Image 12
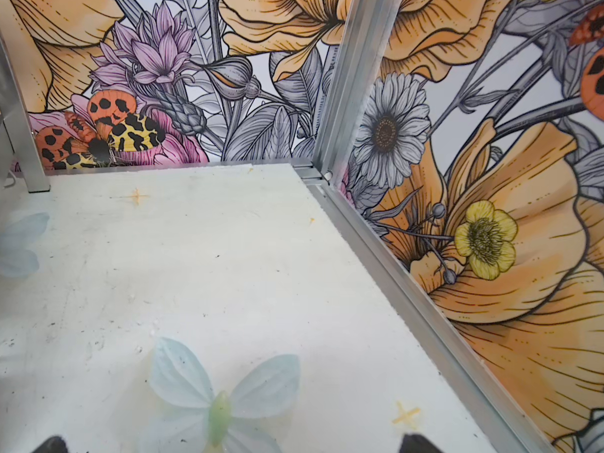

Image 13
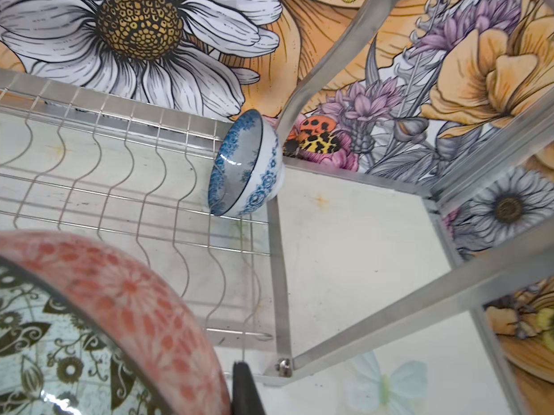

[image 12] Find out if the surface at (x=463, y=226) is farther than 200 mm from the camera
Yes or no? Yes.
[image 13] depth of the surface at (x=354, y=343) 194 mm or so.
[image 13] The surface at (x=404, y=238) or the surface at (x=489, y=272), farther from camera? The surface at (x=404, y=238) is the more distant one.
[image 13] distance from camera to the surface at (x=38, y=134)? Close to 343 mm.
